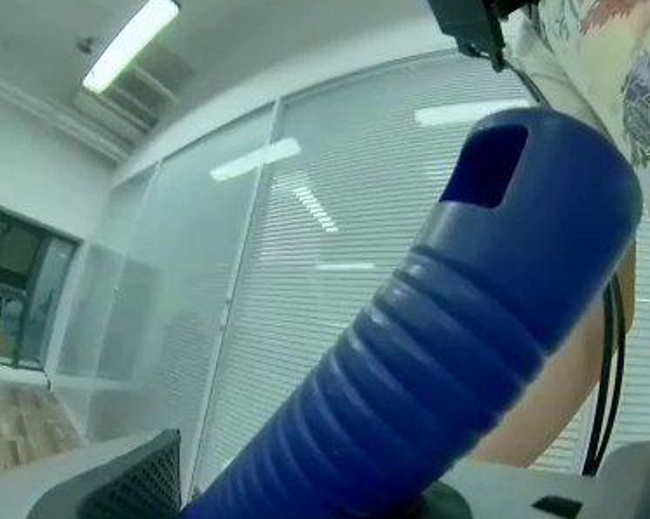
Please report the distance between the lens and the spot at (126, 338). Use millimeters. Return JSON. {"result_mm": 1249}
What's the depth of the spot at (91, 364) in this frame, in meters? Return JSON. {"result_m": 1.345}
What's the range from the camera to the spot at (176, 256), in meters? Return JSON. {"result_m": 1.309}
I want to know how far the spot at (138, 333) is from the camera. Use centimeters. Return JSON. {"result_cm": 121.3}
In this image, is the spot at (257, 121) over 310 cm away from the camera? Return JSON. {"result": false}
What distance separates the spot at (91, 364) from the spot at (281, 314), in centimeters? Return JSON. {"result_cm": 172.4}
